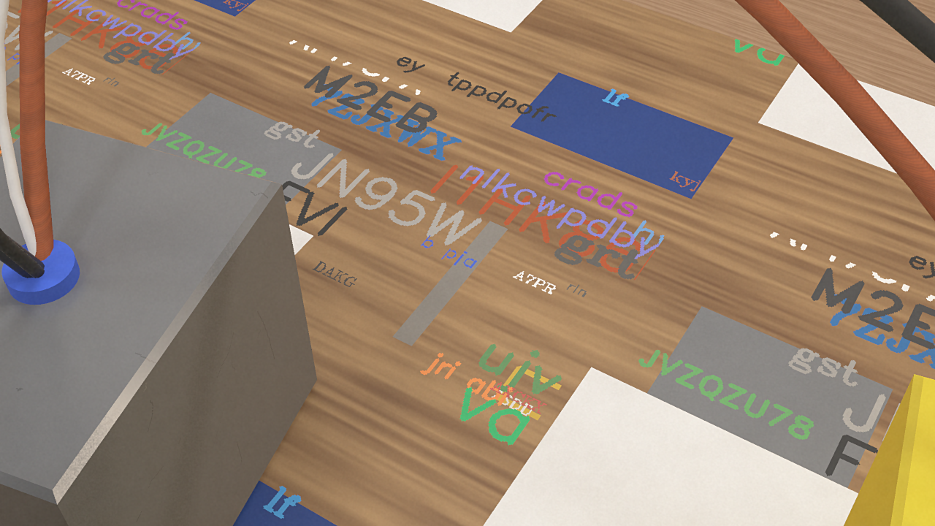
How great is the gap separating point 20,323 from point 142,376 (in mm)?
37

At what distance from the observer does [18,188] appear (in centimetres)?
29.5

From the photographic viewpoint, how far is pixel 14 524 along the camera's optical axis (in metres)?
0.278

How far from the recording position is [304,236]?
17.43 inches

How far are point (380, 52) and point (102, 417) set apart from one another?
0.932 feet

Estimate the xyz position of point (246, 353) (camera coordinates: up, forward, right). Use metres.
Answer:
(-0.026, 0.333, -0.064)

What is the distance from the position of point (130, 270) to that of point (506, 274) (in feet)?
0.536

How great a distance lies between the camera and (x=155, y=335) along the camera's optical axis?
287mm

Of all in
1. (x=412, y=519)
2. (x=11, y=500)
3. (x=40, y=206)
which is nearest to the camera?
(x=11, y=500)

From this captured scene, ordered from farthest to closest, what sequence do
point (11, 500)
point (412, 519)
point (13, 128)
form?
point (13, 128)
point (412, 519)
point (11, 500)

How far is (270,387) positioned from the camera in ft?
1.172

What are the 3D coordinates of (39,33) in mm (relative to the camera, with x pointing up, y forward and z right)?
(60, 301, -111)

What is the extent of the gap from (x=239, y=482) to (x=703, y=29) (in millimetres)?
303

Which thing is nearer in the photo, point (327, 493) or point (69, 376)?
point (69, 376)

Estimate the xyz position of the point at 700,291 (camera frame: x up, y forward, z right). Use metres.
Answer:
(-0.010, 0.422, 0.085)

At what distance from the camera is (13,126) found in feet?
1.599

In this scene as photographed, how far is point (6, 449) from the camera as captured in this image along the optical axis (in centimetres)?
26.5

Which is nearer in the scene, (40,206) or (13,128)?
(40,206)

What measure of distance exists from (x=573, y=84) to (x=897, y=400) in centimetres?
19.5

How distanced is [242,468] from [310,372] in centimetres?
4.5

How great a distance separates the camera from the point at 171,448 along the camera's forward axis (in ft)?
0.997

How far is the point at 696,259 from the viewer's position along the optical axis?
0.433 meters

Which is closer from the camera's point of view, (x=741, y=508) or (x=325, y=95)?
(x=741, y=508)
